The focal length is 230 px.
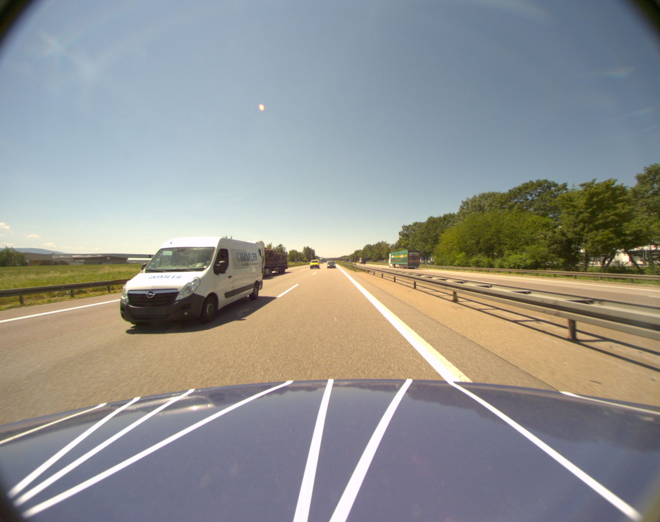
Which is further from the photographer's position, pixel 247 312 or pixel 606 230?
pixel 606 230

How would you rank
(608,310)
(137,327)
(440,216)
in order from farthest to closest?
(440,216) > (608,310) > (137,327)

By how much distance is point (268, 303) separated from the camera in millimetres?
9350

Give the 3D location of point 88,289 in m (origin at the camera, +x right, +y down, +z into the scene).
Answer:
(-13.36, 1.44, 12.76)

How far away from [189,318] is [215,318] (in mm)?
915

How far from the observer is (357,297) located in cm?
1042

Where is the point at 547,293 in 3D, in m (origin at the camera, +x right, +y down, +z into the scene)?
(10.98, 1.53, 11.75)

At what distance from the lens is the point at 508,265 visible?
106 feet

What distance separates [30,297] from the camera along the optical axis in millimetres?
12018

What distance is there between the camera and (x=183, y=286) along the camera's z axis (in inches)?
226

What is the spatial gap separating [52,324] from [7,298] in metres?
5.46

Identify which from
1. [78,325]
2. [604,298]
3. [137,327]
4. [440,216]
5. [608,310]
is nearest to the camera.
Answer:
[137,327]

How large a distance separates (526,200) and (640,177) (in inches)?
676

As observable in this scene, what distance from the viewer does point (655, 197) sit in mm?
26509

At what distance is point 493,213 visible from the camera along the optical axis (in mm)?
42993

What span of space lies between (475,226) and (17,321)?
51.3 m

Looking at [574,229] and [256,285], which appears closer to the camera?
[256,285]

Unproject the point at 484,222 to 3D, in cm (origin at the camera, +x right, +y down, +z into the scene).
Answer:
(2630, -707, 3975)

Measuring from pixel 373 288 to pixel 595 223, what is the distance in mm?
24572

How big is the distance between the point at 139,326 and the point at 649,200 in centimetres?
4452

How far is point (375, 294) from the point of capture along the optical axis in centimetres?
1105

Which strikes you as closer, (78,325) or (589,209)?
(78,325)

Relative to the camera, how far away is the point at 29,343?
5.34m
